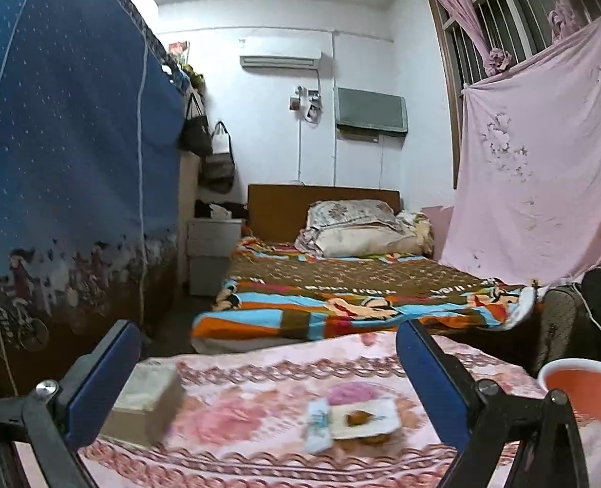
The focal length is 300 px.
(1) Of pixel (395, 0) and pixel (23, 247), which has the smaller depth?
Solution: Pixel (23, 247)
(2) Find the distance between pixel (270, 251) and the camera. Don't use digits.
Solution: Two hundred eighteen centimetres
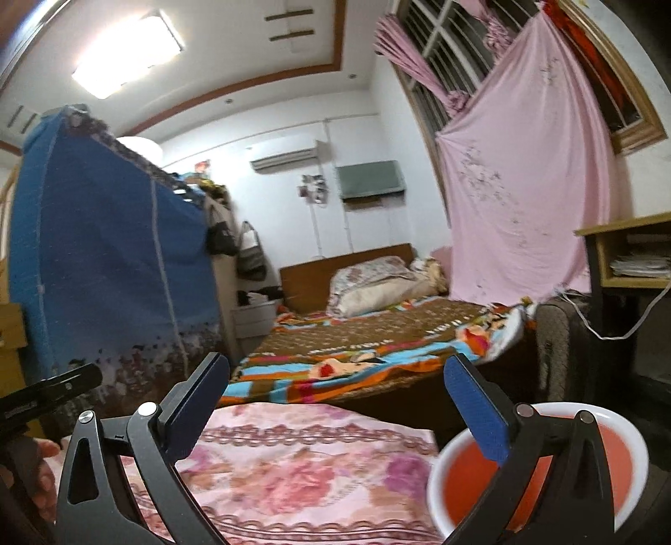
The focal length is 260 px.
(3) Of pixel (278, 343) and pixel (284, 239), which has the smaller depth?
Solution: Pixel (278, 343)
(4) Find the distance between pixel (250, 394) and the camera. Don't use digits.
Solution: Sixty-five centimetres
